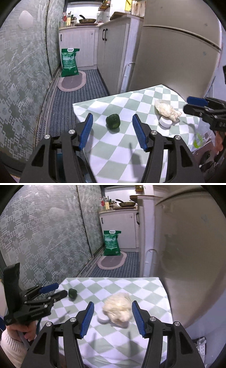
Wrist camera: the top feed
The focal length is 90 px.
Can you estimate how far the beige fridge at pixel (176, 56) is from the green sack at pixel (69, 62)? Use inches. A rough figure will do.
48 in

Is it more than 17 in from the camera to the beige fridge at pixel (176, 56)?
no

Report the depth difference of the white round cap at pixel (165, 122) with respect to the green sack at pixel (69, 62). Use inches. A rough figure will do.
-36 in

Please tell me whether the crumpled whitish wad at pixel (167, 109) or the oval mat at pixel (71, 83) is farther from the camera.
the oval mat

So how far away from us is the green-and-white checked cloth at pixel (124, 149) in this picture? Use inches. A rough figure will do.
5 in

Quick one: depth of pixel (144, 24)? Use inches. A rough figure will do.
13 in

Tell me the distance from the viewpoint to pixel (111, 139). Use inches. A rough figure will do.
5 in

